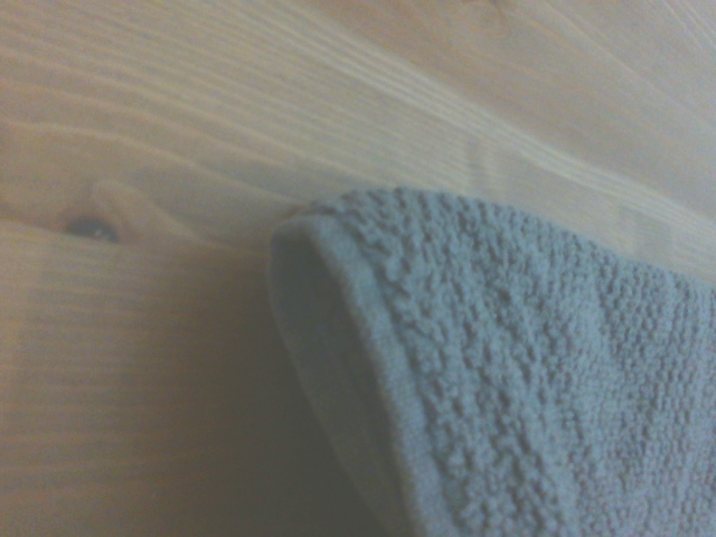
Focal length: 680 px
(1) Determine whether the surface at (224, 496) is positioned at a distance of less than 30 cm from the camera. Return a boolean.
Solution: true
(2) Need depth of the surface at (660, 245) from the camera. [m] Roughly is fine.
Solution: Somewhere near 0.26 m.
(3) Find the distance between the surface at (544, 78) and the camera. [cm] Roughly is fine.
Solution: That's 22 cm.
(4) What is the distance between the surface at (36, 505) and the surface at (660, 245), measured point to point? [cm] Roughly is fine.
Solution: Around 23 cm, point to point.
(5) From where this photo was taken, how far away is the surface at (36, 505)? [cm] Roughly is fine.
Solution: Approximately 10 cm.
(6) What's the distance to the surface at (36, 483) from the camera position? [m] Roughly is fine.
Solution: 0.10 m, roughly.
